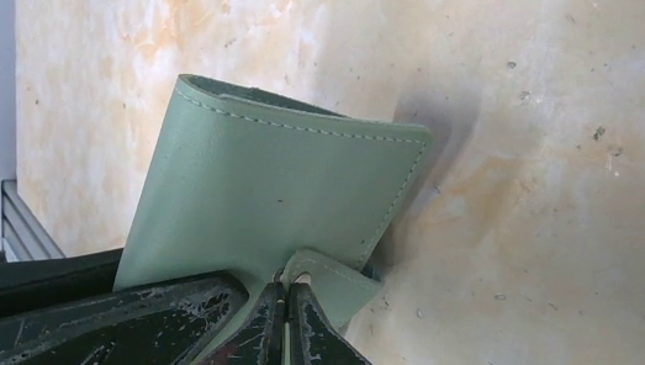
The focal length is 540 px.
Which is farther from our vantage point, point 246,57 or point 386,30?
point 246,57

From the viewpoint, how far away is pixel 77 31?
39.0 cm

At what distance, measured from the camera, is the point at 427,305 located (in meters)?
0.162

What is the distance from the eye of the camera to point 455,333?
0.507 ft

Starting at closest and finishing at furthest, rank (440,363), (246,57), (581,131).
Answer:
(581,131)
(440,363)
(246,57)

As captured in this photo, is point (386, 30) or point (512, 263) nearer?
point (512, 263)

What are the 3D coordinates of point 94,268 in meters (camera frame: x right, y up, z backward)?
(-0.061, -0.023, -0.140)

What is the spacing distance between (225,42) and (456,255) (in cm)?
14.6

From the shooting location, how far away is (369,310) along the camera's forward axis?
0.592 ft

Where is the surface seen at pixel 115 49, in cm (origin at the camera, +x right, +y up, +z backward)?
(-13.1, 8.3, -33.8)

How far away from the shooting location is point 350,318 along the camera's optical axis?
174 millimetres

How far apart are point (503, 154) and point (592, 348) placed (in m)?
0.052

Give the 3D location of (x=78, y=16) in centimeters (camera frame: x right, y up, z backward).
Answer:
(-17.7, 12.0, -38.8)

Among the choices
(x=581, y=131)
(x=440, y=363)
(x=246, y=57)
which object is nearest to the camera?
(x=581, y=131)

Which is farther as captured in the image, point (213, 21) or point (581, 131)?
point (213, 21)

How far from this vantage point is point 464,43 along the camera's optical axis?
0.150 m

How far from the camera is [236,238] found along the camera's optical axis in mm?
135

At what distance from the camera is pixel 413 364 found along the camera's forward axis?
0.166m

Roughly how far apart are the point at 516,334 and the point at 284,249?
66mm

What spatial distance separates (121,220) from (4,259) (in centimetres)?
37.6

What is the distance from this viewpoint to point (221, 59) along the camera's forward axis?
243 millimetres

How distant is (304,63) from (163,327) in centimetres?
11.0
